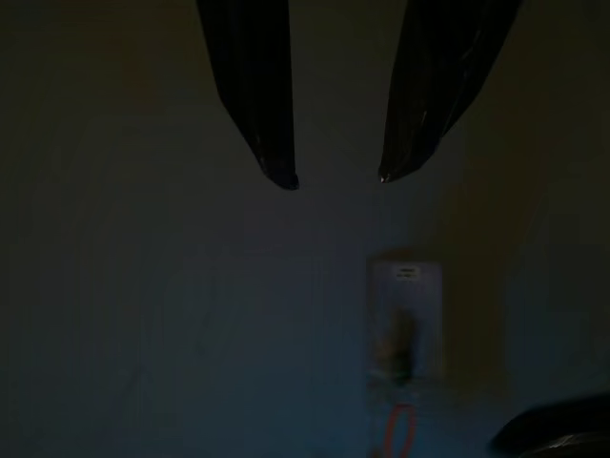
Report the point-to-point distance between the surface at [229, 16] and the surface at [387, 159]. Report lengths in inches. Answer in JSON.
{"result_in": 2.2}

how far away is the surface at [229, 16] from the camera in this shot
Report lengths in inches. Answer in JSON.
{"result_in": 2.6}

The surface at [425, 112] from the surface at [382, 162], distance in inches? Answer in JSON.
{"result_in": 1.1}

